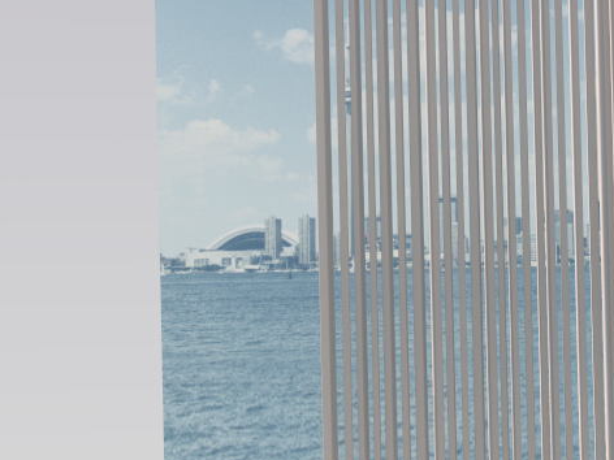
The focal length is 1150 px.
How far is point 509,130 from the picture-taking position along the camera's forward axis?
2.15m

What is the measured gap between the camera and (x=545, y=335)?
7.06ft

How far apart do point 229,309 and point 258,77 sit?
6663 millimetres

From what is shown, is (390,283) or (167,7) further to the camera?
(167,7)

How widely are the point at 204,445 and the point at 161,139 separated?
8843 millimetres

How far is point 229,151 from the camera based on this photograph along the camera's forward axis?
33040 mm

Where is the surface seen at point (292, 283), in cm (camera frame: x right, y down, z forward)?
(-42, 153, 3252)

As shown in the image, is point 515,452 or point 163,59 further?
point 163,59

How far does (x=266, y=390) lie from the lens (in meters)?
32.6

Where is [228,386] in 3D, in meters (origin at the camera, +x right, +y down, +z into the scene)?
(-2.23, 4.46, 32.78)

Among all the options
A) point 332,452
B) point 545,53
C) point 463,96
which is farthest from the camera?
point 463,96

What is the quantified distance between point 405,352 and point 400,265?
157 millimetres

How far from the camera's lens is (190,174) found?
109ft

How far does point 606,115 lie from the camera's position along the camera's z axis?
2214 mm

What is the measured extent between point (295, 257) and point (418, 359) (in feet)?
99.9

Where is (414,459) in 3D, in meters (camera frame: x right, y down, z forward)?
(2.96, 6.35, 31.64)

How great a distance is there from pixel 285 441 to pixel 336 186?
7311mm

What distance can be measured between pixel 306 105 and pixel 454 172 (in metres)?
4.60

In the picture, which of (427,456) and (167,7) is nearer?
(427,456)

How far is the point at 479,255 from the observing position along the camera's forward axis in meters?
2.12

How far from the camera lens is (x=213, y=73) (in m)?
33.2

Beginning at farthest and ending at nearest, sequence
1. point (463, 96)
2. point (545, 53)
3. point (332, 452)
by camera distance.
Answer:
point (463, 96), point (545, 53), point (332, 452)

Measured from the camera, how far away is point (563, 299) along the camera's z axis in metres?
2.17
